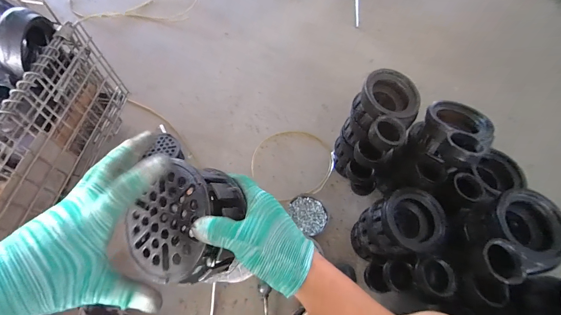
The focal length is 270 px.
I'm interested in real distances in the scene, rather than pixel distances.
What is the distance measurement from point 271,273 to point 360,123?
526 millimetres

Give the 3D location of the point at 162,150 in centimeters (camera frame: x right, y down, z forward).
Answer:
(-38.3, -2.2, 86.5)

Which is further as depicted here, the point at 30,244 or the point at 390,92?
the point at 390,92

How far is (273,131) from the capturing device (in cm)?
102.7

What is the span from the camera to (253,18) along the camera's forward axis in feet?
4.108

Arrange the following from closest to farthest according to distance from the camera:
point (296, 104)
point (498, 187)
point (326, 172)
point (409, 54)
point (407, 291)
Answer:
point (407, 291)
point (498, 187)
point (326, 172)
point (296, 104)
point (409, 54)

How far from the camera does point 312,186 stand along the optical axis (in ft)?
2.920

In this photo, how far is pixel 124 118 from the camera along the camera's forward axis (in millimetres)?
911

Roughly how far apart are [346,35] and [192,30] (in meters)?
0.714

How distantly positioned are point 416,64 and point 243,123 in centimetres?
83.2

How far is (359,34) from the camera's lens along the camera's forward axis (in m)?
1.259

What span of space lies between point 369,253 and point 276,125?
0.556m

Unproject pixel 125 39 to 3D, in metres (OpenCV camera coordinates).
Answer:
(-0.677, -0.517, 1.160)

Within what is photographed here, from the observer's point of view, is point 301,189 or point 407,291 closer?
point 407,291

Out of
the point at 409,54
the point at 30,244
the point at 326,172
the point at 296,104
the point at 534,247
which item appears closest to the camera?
the point at 30,244

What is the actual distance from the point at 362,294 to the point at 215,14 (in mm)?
1332

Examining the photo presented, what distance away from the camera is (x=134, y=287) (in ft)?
0.804

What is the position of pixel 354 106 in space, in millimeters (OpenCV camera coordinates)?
(198, -136, 708)

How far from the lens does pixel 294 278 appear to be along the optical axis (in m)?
0.259

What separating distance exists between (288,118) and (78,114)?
0.666 metres

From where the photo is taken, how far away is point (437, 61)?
1.158 m

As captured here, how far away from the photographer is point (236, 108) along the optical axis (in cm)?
102.6

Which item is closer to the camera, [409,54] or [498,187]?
[498,187]
